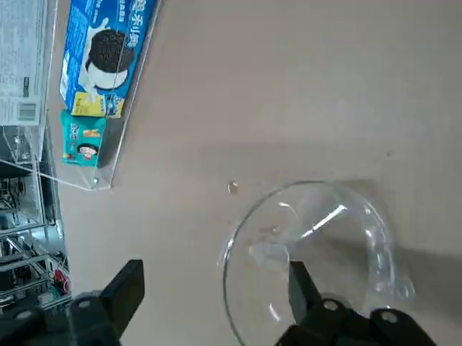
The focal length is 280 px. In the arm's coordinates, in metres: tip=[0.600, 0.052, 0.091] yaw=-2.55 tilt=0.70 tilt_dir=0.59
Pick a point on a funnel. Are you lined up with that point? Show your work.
Funnel: at (310, 259)
Spot straight below the gripper: (299, 228)
Error right in the picture: about 0.010 m
Error up in the picture: about -0.024 m
Picture right, in the arm's axes = (cos(yaw), sin(yaw)) = (cos(-2.55), sin(-2.55)) = (-0.830, -0.558)
Picture up, in the arm's axes = (-sin(yaw), cos(yaw)) = (0.558, -0.830)
Move = error right * picture right + error up * picture up = 0.010 * (-0.830, -0.558) + (-0.024) * (0.558, -0.830) = (-0.022, 0.014) m
New position = tip + move = (0.600, 0.052) + (-0.022, 0.014) = (0.578, 0.066) m
Length of the move = sqrt((-0.022)^2 + 0.014^2) = 0.026 m
Lined up (within 0.02 m)? 0.026 >= 0.02, so no
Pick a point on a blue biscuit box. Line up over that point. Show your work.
Blue biscuit box: at (108, 58)
Spot straight below the gripper: (299, 228)
Error right in the picture: about -0.222 m
Error up in the picture: about 0.166 m
Picture right, in the arm's axes = (cos(yaw), sin(yaw)) = (cos(-2.55), sin(-2.55)) = (-0.830, -0.558)
Picture up, in the arm's axes = (-sin(yaw), cos(yaw)) = (0.558, -0.830)
Move = error right * picture right + error up * picture up = -0.222 * (-0.830, -0.558) + 0.166 * (0.558, -0.830) = (0.277, -0.014) m
New position = tip + move = (0.600, 0.052) + (0.277, -0.014) = (0.877, 0.038) m
Length of the move = sqrt(0.277^2 + (-0.014)^2) = 0.277 m
Lined up to begin with (within 0.02 m)? 0.277 >= 0.02, so no
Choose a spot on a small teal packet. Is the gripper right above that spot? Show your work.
Small teal packet: at (84, 139)
Spot straight below the gripper: (299, 228)
Error right in the picture: about -0.296 m
Error up in the picture: about 0.074 m
Picture right, in the arm's axes = (cos(yaw), sin(yaw)) = (cos(-2.55), sin(-2.55)) = (-0.830, -0.558)
Picture up, in the arm's axes = (-sin(yaw), cos(yaw)) = (0.558, -0.830)
Move = error right * picture right + error up * picture up = -0.296 * (-0.830, -0.558) + 0.074 * (0.558, -0.830) = (0.287, 0.104) m
New position = tip + move = (0.600, 0.052) + (0.287, 0.104) = (0.887, 0.156) m
Length of the move = sqrt(0.287^2 + 0.104^2) = 0.305 m
Lined up (within 0.02 m)? 0.305 >= 0.02, so no
